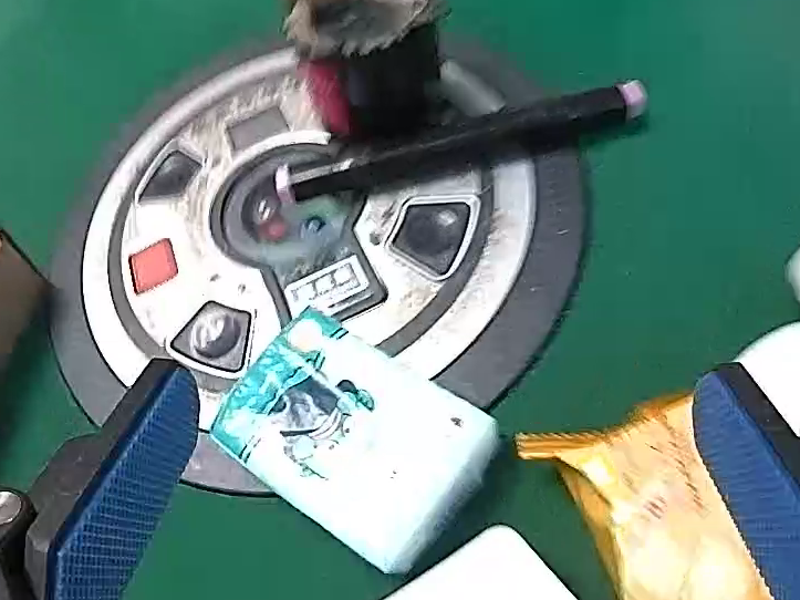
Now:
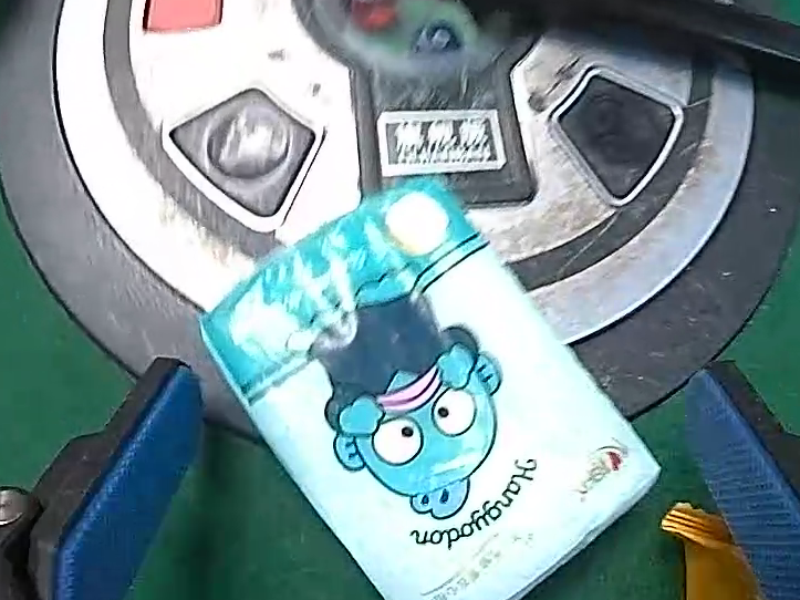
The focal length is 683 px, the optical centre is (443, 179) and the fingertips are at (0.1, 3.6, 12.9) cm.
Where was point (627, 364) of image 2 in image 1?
[479, 373]
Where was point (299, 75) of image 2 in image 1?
[231, 284]
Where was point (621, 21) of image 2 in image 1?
[416, 162]
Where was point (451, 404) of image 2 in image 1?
[350, 424]
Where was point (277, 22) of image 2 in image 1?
[209, 258]
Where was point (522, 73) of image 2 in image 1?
[362, 225]
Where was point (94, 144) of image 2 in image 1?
[130, 368]
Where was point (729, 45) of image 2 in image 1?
[495, 141]
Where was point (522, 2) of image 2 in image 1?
[348, 182]
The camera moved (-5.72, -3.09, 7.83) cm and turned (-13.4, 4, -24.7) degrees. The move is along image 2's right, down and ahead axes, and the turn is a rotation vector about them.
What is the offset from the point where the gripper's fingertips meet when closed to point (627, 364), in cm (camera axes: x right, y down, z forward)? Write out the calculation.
Same point in image 1: (479, 373)
Lens distortion: small
Without the rotation = (479, 373) rotated by (13.4, -4, 24.7) degrees = (384, 201)
Disparity in x = 384 - 627 = -243 px
Pixels from centre = 384 - 443 = -59 px
Depth = (focal length · move right - pixels from centre · move ahead) / disparity = (683 · (-5.72) - (-59) · 7.83) / (-243) = (-3906.76 - (-461.97)) / (-243) = -3444.79 / (-243) = 14.2 cm
Right of the camera ≈ 4.0 cm
Down from the camera ≈ 4.0 cm
Offset = (right, down, depth) - fingertips = (4.0, 4.0, 14.2) - (0.1, 3.6, 12.9) = (3.9, 0.4, 1.3) cm
Would the fingertips close on that exact spot? maybe
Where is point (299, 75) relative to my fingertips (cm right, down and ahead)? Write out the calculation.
Same point in image 1: (231, 284)
Lens distortion: too large to triangulate
Depth ≈ 15.3 cm
Right of the camera = (x - centre x) · depth / focal length = (299 - 443) · 15.3 / 683 = -3.2 cm
Down from the camera = (y - centre y) · depth / focal length = (75 - 179) · 15.3 / 683 = -2.3 cm
Offset = (right, down, depth) - fingertips = (-3.2, -2.3, 15.3) - (0.1, 3.6, 12.9) = (-3.3, -5.9, 2.4) cm
Would the fingertips close on that exact spot? no
